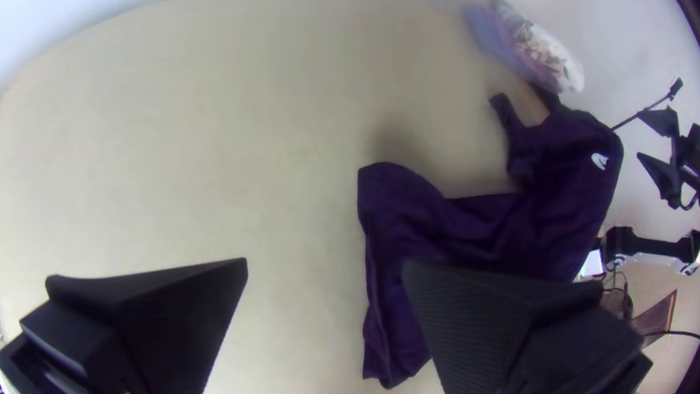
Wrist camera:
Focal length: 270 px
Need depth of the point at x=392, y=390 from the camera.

That's 8.4 inches.

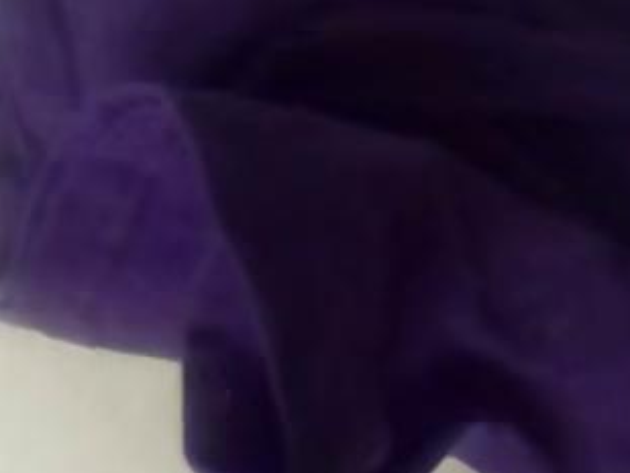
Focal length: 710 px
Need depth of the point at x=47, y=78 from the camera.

That's 7.8 inches.

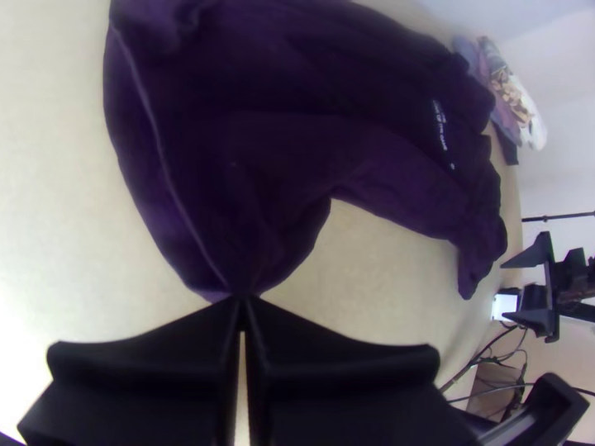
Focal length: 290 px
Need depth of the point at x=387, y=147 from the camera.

That's 11.0 inches.

